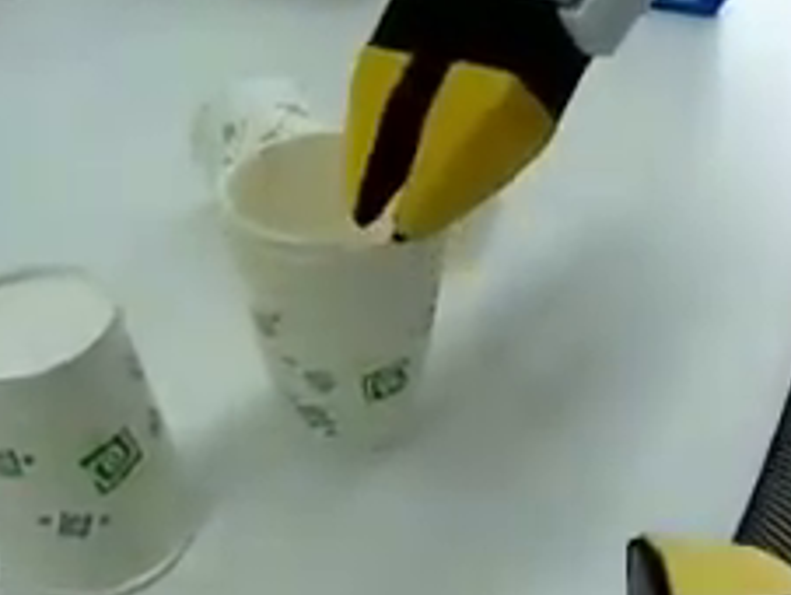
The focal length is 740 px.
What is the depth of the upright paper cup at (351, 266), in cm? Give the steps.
Physical span ≈ 6.0 cm
Opposite edges: (246, 297), (442, 241)
Apparent span = √((442 − 246)² + (297 − 241)²) = 204 px
Distance from the camera = focal length × physical span ÷ apparent span = 740 × 6.0 ÷ 204 = 21.8 cm
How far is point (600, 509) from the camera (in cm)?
21.4
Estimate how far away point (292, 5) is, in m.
0.848
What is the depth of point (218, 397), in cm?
27.7
